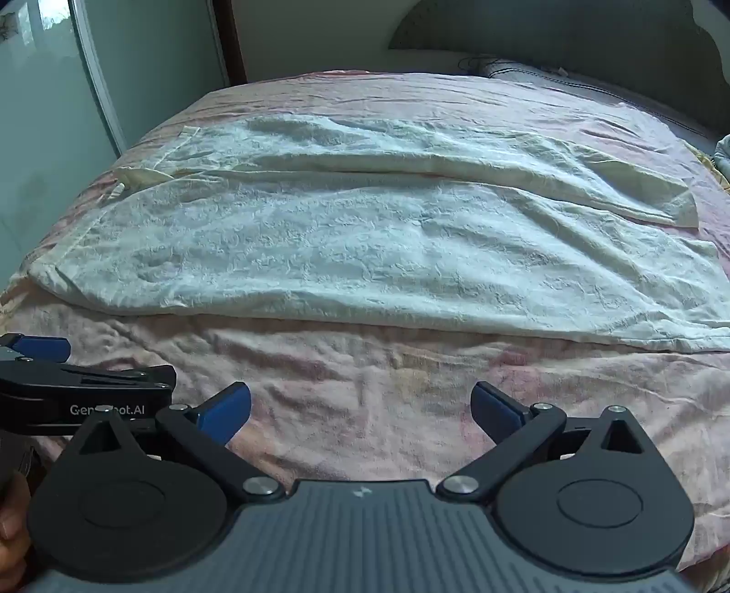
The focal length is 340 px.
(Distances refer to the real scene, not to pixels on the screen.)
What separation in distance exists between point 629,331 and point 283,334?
19.38 inches

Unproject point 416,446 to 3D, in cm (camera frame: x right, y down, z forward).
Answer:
(5.6, 14.8, 34.0)

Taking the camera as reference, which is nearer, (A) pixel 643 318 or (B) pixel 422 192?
(A) pixel 643 318

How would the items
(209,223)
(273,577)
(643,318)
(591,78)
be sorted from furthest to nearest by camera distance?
(591,78)
(209,223)
(643,318)
(273,577)

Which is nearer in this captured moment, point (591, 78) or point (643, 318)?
point (643, 318)

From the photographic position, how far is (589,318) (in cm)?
39.2

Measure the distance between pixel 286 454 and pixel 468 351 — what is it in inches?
9.74

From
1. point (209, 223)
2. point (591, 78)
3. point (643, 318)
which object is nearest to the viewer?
point (643, 318)

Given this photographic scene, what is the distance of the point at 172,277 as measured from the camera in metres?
0.502

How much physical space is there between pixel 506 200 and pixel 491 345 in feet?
1.079

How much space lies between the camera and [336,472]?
12.62 inches

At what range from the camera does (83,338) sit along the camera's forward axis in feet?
1.434

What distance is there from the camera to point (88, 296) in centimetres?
45.5

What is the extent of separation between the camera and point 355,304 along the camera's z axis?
0.430 metres

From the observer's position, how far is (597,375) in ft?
1.141

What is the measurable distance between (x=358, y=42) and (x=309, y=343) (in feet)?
5.258

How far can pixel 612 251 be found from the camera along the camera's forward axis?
1.486 feet

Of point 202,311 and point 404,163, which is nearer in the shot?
point 202,311

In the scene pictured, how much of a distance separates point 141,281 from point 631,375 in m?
0.783

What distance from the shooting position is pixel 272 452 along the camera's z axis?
1.112 ft

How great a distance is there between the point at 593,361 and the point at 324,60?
176.7 centimetres

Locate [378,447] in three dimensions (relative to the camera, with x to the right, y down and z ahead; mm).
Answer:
(15, 147, 341)

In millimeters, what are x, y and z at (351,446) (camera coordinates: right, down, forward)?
(-15, 147, 342)
